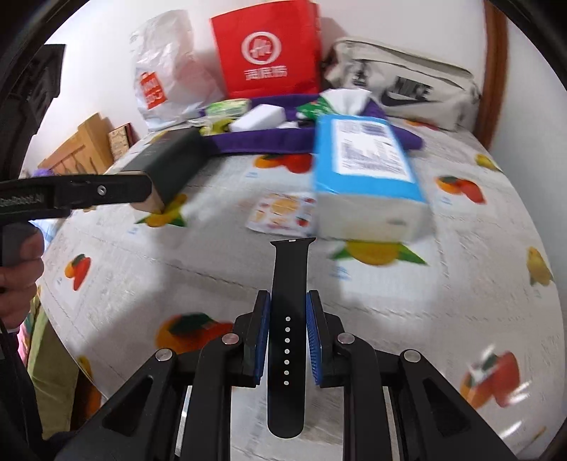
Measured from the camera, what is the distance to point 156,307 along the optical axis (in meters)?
0.164

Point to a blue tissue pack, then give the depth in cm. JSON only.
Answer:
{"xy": [365, 167], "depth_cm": 16.2}

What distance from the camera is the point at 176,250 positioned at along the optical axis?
0.666 ft

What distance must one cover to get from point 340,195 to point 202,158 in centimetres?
23.6

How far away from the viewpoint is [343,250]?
0.603 feet

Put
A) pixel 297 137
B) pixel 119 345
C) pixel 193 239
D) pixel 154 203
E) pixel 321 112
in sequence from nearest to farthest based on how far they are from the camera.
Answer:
pixel 119 345, pixel 193 239, pixel 154 203, pixel 297 137, pixel 321 112

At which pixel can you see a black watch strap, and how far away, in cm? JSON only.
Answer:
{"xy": [289, 273], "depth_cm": 13.6}

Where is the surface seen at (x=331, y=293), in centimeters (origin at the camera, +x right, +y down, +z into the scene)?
(3.3, 4.0, 16.0)

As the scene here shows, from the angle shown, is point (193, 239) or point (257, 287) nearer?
point (257, 287)

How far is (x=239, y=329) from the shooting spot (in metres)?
0.088

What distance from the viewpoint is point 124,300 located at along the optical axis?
0.170 metres

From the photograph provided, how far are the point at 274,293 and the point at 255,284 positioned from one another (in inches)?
1.90

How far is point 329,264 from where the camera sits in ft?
0.580

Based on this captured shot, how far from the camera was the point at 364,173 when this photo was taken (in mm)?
157

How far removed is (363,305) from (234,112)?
0.359 meters

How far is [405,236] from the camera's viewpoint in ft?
0.571

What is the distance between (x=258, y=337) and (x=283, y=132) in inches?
10.41

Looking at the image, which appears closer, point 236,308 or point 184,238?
point 236,308

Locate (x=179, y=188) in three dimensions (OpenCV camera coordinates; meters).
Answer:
(-0.148, -0.071, 0.264)
